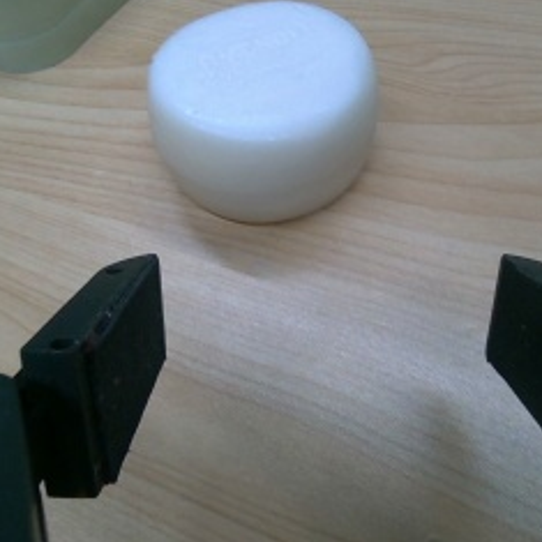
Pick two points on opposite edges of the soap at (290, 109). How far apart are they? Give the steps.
Actual span: about 6.1 cm
Edge pixels: (153, 124), (377, 100)
Span in the image = sqrt((377 - 153)^2 + (124 - 100)^2) = 225 px
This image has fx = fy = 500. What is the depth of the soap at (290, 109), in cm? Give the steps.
Distance from the camera = focal length * actual span / span in the image = 500 * 6.1 / 225 = 13.6 cm
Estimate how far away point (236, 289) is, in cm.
14.0
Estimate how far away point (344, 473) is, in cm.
11.3
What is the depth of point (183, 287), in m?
0.141
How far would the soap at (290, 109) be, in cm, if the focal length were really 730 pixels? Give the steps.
Distance from the camera = focal length * actual span / span in the image = 730 * 6.1 / 225 = 19.8 cm
